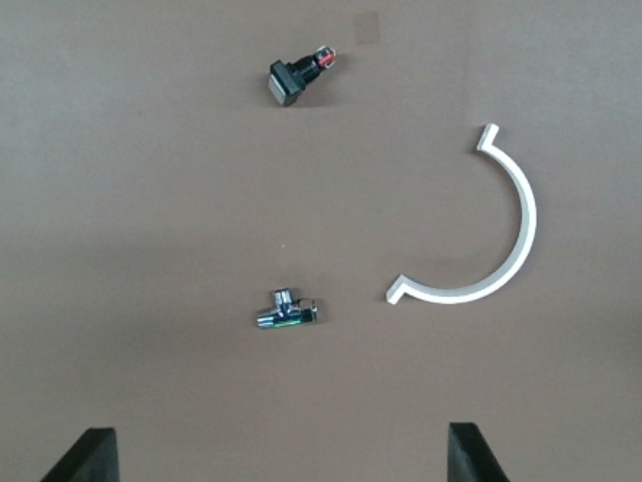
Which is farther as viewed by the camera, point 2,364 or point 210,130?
point 2,364

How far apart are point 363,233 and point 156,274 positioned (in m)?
0.21

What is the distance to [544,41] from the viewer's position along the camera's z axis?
512 millimetres

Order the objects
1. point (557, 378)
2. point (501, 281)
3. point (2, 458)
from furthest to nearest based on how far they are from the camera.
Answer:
point (2, 458)
point (557, 378)
point (501, 281)

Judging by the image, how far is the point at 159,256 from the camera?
56.8cm

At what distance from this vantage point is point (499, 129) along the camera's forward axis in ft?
1.73

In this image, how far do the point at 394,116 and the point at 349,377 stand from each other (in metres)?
0.27

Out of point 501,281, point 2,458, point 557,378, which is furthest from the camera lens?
point 2,458

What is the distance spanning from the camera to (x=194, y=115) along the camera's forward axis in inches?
21.35

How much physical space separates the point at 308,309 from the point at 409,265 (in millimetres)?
109

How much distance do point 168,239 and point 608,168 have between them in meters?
0.43

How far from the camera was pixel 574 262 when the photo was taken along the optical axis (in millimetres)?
544

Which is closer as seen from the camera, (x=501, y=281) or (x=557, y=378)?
(x=501, y=281)

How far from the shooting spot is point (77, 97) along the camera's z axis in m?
0.55

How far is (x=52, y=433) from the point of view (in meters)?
0.61

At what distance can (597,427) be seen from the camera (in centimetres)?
57.1

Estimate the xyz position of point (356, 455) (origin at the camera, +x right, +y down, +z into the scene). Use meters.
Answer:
(0.037, 0.224, 0.592)

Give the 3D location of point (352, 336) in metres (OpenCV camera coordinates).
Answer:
(0.031, 0.096, 0.571)

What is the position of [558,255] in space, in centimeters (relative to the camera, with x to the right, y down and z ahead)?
(23.1, 1.4, 54.4)

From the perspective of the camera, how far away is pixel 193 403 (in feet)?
1.95

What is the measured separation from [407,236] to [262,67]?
0.704ft

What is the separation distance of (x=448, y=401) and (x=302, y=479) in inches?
6.95
